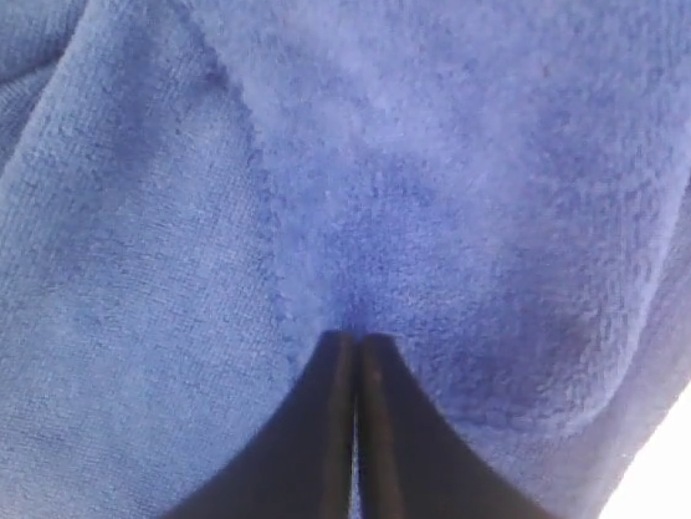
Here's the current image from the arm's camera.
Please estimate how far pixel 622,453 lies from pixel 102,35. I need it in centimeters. 14.6 cm
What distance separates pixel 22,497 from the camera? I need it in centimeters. 14.8 cm
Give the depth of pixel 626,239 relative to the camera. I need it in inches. 4.8 in
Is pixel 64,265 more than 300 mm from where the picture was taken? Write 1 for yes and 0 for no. 0
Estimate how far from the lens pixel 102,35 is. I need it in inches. 4.9 in
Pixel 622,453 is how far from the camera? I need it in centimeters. 14.3 cm
